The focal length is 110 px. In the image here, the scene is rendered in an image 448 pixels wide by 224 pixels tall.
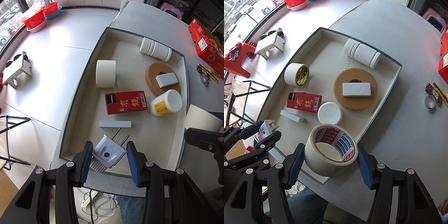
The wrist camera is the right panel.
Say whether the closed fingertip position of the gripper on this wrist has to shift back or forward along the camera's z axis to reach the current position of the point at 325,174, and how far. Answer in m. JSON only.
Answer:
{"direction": "back", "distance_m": 0.033}

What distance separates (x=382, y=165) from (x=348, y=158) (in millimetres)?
37

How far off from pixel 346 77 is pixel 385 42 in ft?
0.502

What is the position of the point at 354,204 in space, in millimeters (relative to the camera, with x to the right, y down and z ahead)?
(51, 226, 185)

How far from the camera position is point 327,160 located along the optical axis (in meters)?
0.082

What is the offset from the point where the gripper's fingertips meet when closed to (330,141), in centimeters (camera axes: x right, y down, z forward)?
(-0.1, -0.7, 0.2)

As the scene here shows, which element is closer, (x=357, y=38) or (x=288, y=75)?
(x=288, y=75)

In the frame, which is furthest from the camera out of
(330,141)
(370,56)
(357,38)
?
(357,38)

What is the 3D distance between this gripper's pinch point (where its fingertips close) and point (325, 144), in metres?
0.078

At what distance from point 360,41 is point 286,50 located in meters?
0.958

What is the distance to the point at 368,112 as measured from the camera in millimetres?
194

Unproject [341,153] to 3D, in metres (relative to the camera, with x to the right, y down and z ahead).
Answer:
(0.008, 0.050, 0.124)

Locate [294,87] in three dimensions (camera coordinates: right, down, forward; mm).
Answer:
(-91, -55, 215)

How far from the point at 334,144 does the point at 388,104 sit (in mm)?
137

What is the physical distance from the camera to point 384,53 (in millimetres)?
166

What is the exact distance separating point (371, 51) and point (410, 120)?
0.160m

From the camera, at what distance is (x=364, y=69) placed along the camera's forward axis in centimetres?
19.8

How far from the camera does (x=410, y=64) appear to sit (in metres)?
0.190

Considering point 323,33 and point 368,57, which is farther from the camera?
point 323,33

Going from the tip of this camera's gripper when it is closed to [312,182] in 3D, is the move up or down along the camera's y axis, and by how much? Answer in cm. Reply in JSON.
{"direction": "down", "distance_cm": 11.8}

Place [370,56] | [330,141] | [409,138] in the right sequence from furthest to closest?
[409,138] → [370,56] → [330,141]

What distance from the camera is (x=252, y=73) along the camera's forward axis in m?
0.886

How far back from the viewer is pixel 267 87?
813 mm

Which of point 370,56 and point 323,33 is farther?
point 323,33

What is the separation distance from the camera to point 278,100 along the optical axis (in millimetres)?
219

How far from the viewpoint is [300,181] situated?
0.205 metres

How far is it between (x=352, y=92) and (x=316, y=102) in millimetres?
64
